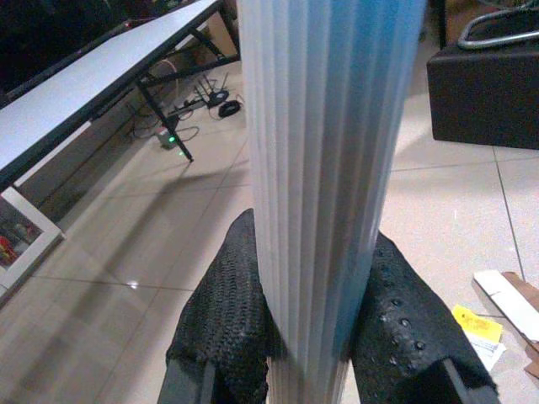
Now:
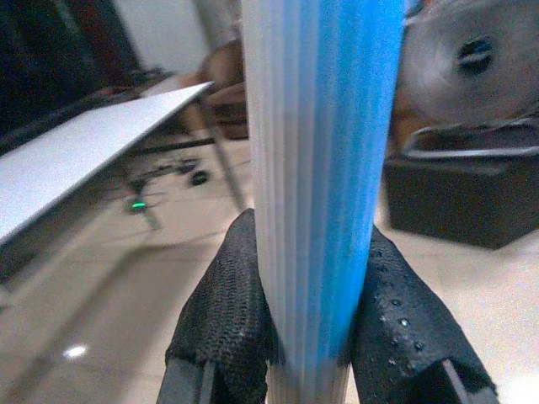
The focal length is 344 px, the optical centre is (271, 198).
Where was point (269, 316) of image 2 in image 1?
on the gripper
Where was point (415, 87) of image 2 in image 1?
out of view
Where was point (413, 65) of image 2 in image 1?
out of view
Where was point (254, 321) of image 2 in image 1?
on the gripper
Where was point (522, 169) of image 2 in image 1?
out of view
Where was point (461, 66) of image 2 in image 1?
out of view
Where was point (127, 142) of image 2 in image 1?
[152, 51]
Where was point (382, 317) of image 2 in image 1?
on the gripper
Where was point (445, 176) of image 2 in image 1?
[508, 65]
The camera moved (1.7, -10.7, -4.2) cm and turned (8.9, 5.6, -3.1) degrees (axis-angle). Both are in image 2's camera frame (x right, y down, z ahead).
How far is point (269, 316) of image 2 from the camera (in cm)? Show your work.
Match in image 1: it moves with the camera, so can't triangulate
Estimated depth ~ 6.4 cm
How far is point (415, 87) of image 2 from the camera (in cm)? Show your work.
Match in image 1: out of view, so can't triangulate
Estimated depth ~ 108.3 cm
